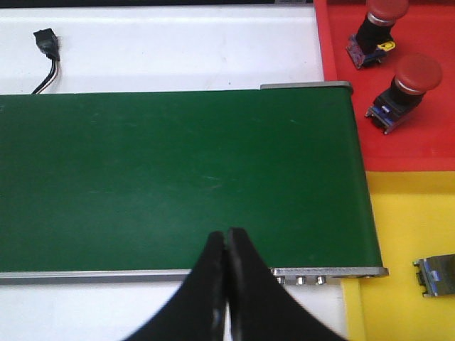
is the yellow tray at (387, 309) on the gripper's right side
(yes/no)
Yes

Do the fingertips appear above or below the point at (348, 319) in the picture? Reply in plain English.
The fingertips appear above the point at (348, 319) in the picture.

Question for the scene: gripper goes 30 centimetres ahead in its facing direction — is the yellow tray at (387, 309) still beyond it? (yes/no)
No

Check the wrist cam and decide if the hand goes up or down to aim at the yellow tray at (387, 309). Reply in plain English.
Should be down.

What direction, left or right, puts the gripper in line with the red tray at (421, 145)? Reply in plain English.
right

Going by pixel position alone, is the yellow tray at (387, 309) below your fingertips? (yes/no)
Yes.

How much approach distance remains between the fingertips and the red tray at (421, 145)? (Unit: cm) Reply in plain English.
24.1 centimetres from the fingertips.

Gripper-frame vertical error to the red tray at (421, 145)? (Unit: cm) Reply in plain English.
Shift 3.7 centimetres down.

